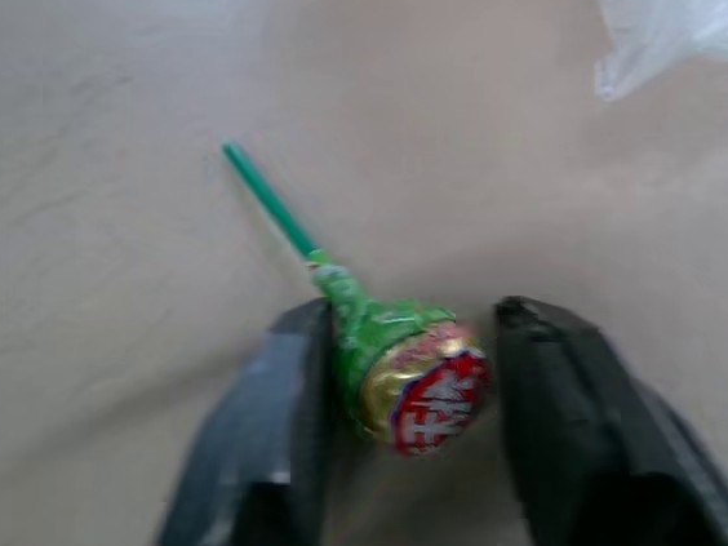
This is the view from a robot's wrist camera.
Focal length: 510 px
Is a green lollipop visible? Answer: Yes.
